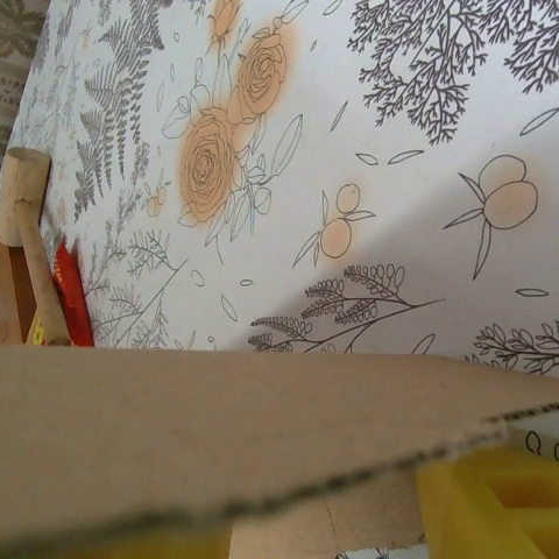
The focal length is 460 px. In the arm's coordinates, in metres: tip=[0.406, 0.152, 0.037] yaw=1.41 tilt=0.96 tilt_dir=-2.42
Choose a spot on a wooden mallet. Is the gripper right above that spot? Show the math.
Wooden mallet: at (27, 165)
Spot straight below the gripper: (394, 434)
Error right in the picture ~ -0.299 m
Error up in the picture ~ 0.144 m
Picture right, in the arm's axes = (cos(yaw), sin(yaw)) = (cos(1.41), sin(1.41)) = (0.160, 0.987)
Picture up, in the arm's axes = (-sin(yaw), cos(yaw)) = (-0.987, 0.160)
Move = error right * picture right + error up * picture up = -0.299 * (0.160, 0.987) + 0.144 * (-0.987, 0.160) = (-0.190, -0.272) m
Goal = tip + move = (0.406, 0.152) + (-0.190, -0.272) = (0.216, -0.120) m
Length of the move = sqrt((-0.190)**2 + (-0.272)**2) = 0.332 m
Lined up (within 0.02 m)? 0.332 >= 0.02, so no
